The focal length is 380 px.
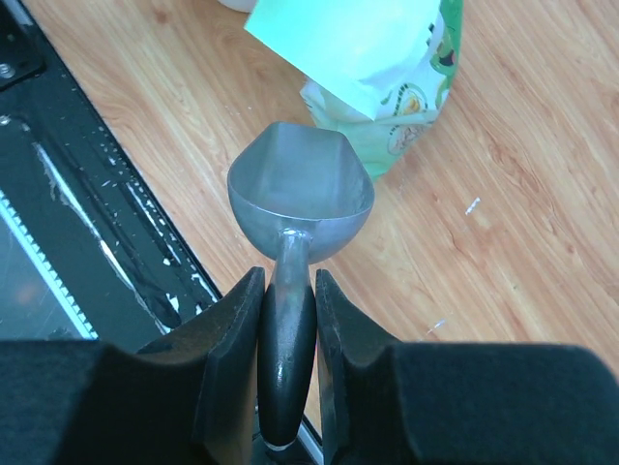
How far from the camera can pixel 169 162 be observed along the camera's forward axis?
1.331 feet

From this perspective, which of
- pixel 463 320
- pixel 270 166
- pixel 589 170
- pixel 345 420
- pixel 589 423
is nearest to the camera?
pixel 589 423

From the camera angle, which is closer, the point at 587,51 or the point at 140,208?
the point at 140,208

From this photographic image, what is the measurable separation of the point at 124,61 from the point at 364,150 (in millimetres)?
283

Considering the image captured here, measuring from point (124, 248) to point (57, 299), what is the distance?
8.1 centimetres

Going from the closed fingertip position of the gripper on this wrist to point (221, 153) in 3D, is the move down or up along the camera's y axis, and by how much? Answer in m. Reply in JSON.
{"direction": "up", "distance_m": 0.103}

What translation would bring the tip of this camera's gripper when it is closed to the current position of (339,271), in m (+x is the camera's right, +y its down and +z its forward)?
(0.043, 0.026, 0.268)

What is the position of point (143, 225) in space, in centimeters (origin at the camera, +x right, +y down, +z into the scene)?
(-17.2, -0.5, 39.6)

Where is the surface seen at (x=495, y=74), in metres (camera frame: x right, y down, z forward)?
(0.236, -0.195, 0.466)

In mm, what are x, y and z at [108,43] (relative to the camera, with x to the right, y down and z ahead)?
(-218, -206, 411)

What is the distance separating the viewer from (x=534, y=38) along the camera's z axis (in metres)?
0.478

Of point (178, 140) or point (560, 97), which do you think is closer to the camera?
point (178, 140)

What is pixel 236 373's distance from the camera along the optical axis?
8.2 centimetres

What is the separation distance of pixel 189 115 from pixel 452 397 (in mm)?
431

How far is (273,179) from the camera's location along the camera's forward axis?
0.631ft

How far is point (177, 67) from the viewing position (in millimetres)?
417

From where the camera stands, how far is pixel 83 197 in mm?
390

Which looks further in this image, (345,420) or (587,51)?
(587,51)

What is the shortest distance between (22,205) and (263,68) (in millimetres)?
293

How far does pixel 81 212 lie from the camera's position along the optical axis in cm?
38.7

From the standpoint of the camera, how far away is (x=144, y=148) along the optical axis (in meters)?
0.404

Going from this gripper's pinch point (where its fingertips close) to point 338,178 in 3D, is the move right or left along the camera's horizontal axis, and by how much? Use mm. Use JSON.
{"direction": "right", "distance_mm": 23}

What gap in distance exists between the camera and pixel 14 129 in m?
0.386

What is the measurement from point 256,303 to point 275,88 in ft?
1.193

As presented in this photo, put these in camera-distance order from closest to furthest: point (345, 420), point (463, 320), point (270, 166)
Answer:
point (345, 420), point (270, 166), point (463, 320)

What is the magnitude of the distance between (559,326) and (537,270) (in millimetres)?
71

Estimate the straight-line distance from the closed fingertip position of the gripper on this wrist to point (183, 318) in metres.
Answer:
0.281
